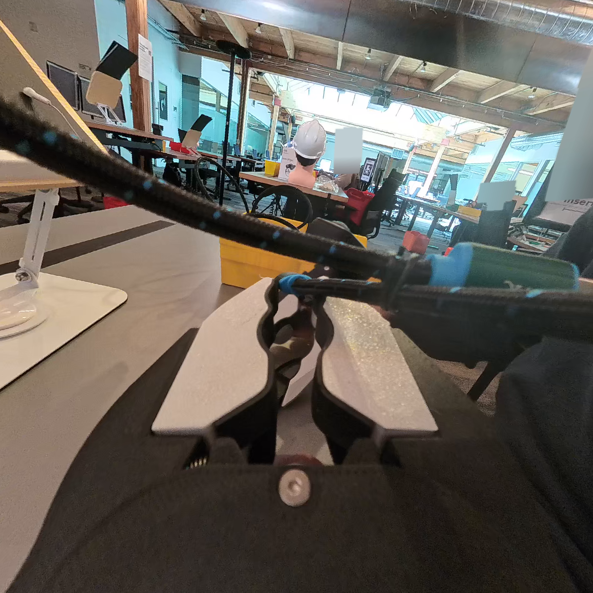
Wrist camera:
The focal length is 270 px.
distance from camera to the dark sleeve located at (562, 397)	241 millimeters
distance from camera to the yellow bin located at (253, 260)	461 millimeters
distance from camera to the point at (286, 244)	64 millimeters
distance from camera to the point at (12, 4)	4830 millimeters
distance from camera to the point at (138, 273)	464 millimeters
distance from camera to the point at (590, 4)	2689 millimeters
